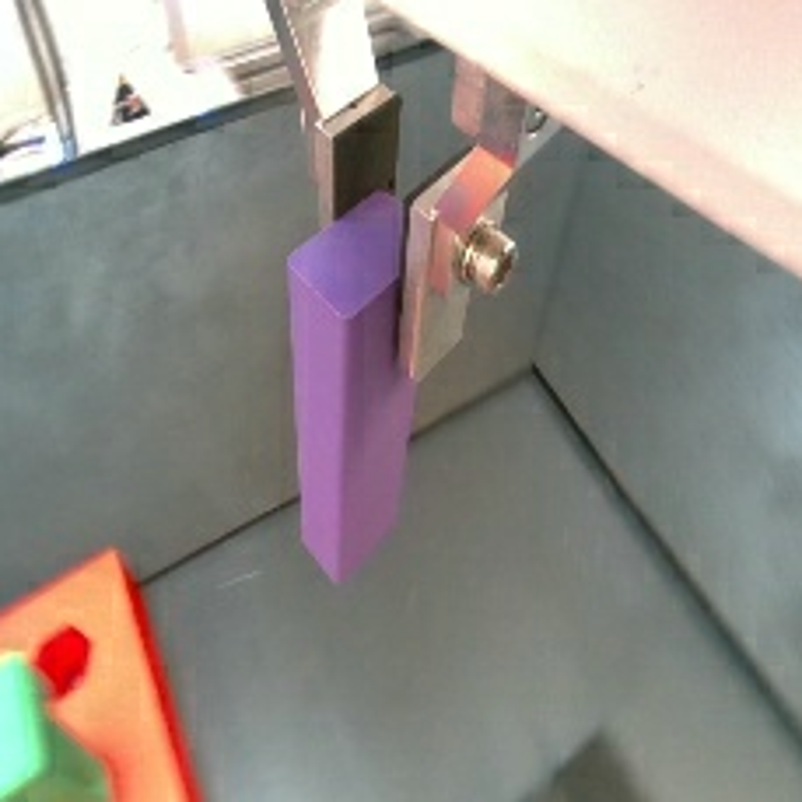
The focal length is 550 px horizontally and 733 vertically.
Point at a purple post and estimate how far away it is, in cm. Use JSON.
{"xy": [351, 397], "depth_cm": 14.5}
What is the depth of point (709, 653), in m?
0.364
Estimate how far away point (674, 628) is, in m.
0.372
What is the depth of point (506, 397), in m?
0.470
